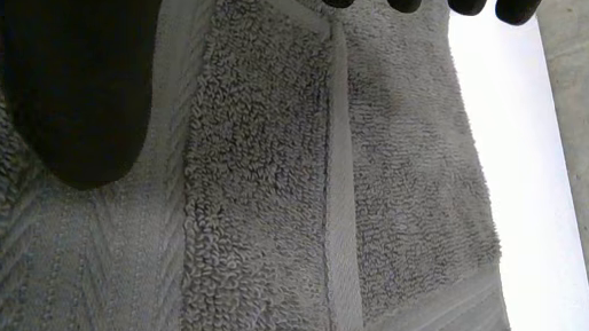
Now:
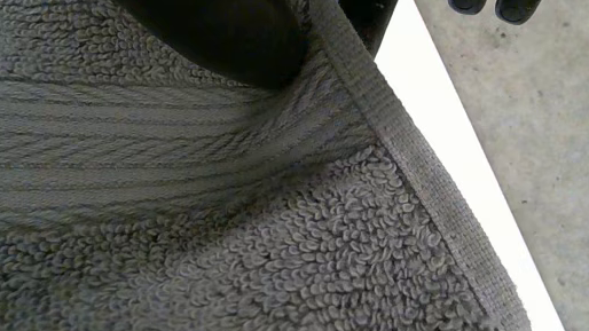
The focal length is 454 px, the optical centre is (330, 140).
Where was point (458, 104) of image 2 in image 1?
[584, 280]
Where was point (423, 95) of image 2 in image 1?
[549, 266]
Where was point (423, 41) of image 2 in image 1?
[561, 194]
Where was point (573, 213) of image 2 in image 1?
out of view
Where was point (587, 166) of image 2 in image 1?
out of view
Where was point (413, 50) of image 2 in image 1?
[549, 205]
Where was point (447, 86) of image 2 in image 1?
[576, 254]
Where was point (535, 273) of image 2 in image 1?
out of view
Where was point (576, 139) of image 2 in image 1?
out of view
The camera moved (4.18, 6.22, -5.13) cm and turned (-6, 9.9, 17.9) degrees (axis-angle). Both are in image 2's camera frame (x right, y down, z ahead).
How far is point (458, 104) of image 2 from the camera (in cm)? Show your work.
Match in image 1: (584, 280)
Lens distortion: small
With the camera's turn undone = (584, 280) rotated by (6, -9.9, -17.9) degrees = (507, 157)
Disparity in y = 157 - 104 = 53 px
Pixels from centre = 157 - 140 = 17 px
Depth = (focal length × move down - pixels from centre × move ahead) / disparity = (454 × 6.22 - 17 × (-5.13)) / 53 = (2823.88 - (-87.21)) / 53 = 2911.09 / 53 = 54.9 cm
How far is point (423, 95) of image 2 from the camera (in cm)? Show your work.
Match in image 1: (549, 266)
Lens distortion: small
With the camera's turn undone = (549, 266) rotated by (6, -9.9, -17.9) degrees = (476, 155)
Disparity in y = 155 - 95 = 60 px
Pixels from centre = 155 - 140 = 15 px
Depth = (focal length × move down - pixels from centre × move ahead) / disparity = (454 × 6.22 - 15 × (-5.13)) / 60 = (2823.88 - (-76.95)) / 60 = 2900.83 / 60 = 48.3 cm
